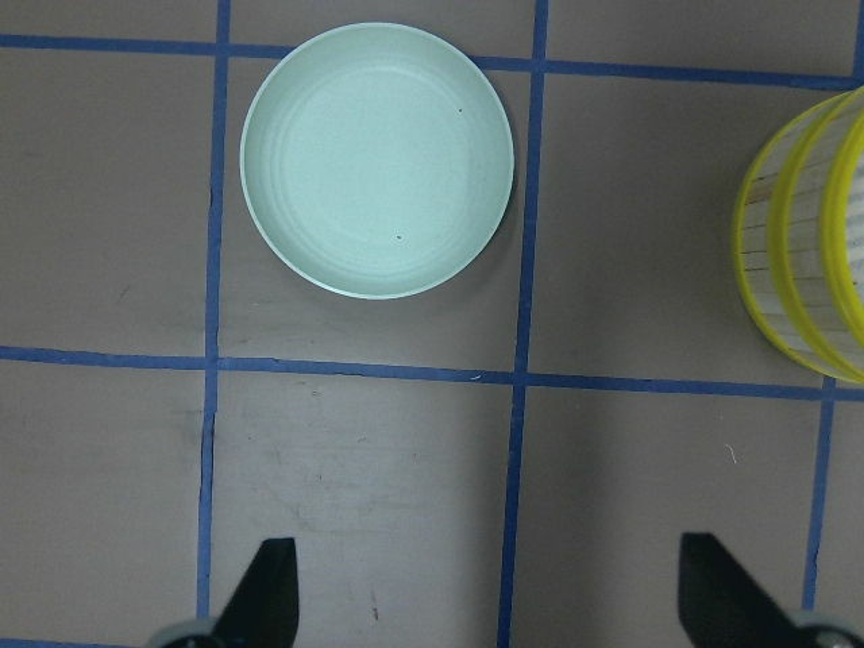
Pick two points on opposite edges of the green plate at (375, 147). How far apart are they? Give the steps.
Physical size ≈ 19.8 cm
Edge pixels: (240, 160), (512, 160)
Size in the image = 512 - 240 = 272 px
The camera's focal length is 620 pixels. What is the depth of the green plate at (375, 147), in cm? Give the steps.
Depth = focal length × physical size / size in the image = 620 × 19.8 / 272 = 45.1 cm
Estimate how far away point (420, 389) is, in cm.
48.9
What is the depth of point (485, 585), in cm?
49.6
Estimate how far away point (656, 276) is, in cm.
48.3
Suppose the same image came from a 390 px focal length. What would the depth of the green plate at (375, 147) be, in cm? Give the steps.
Depth = focal length × physical size / size in the image = 390 × 19.8 / 272 = 28.4 cm
